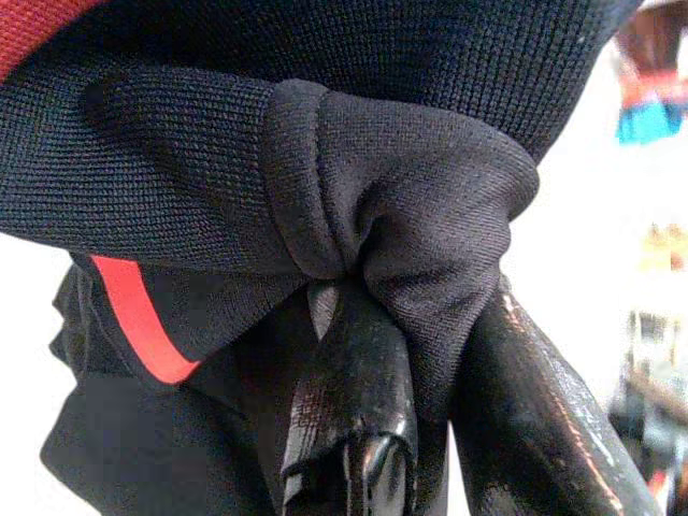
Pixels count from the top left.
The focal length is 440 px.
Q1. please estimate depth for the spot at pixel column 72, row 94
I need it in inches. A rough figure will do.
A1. Approximately 3in.

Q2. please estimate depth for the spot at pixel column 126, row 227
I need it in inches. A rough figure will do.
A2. Approximately 3in.

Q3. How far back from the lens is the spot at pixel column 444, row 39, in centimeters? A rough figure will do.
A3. Approximately 7cm.

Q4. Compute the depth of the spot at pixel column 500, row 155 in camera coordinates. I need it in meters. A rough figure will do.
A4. Approximately 0.06m.

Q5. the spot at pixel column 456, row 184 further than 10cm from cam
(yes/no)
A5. No.

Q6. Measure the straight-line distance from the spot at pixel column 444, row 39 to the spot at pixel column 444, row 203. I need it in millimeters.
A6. Approximately 26mm.

